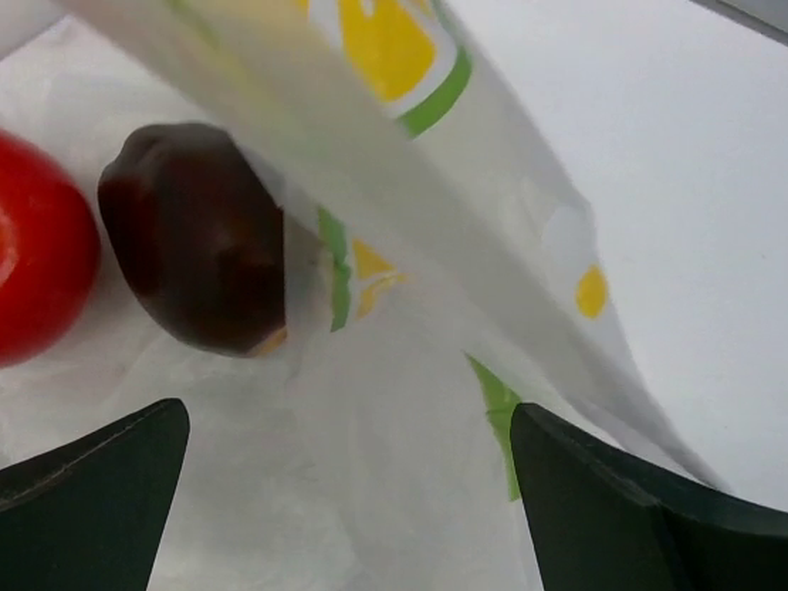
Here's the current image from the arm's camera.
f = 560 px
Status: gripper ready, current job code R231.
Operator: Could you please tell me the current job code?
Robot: The current job code is R231.
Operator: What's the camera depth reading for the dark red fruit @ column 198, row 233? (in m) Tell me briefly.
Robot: That's 0.17 metres.
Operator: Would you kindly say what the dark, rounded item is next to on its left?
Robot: The dark, rounded item is next to a shiny, round red object.
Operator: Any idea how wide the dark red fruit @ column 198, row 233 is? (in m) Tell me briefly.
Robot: 0.06 metres wide.
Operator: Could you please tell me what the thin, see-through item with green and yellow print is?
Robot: A plastic bag
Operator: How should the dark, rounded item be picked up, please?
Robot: Gently, without squeezing hard
